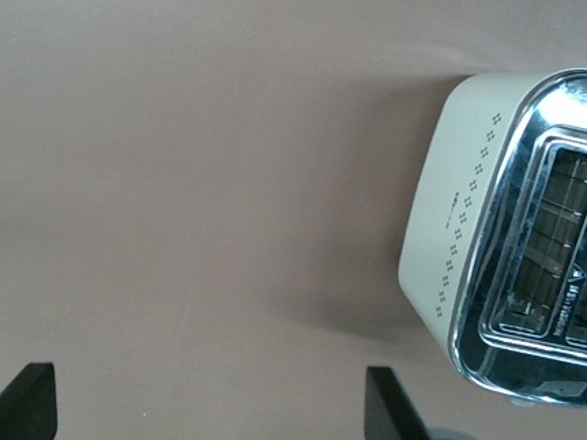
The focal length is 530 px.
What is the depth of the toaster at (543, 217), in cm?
39.3
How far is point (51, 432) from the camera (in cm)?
15.4
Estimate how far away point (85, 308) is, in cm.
57.9
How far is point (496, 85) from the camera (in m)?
0.43
